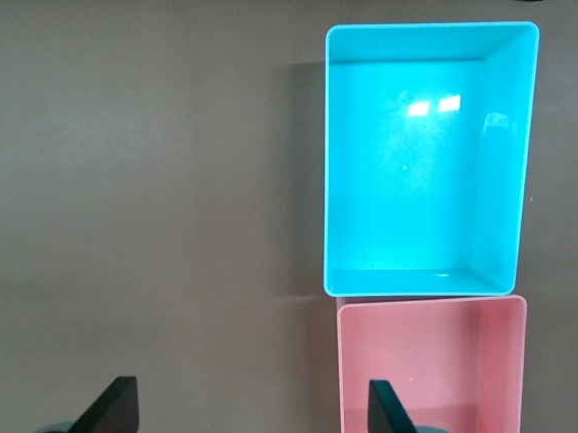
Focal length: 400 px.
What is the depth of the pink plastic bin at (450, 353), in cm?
56.4
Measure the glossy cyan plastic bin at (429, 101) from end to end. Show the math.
Actual size ~ 32.2 cm
Edge pixels: (430, 294), (432, 24)
Apparent size = sqrt((432 - 430)**2 + (294 - 24)**2) = 270 px
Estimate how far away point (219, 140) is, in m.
0.56
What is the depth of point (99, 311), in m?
0.61
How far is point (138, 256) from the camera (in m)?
0.60
